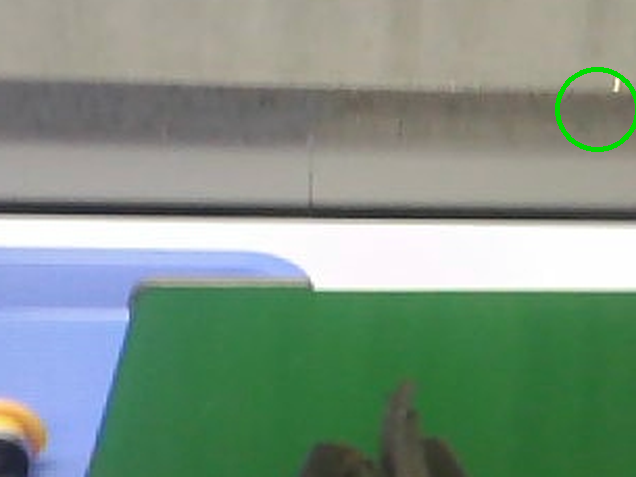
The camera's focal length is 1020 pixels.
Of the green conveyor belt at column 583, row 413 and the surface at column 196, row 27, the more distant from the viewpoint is the surface at column 196, row 27.
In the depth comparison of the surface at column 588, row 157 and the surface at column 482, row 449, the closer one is the surface at column 482, row 449.
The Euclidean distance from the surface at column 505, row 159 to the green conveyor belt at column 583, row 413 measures 25.6 centimeters.
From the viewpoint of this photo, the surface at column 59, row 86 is 58.9 centimeters away.
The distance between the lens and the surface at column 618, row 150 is 60.6 centimeters.
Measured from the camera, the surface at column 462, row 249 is 61.1 centimeters away.
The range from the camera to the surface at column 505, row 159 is 61.3 centimeters.
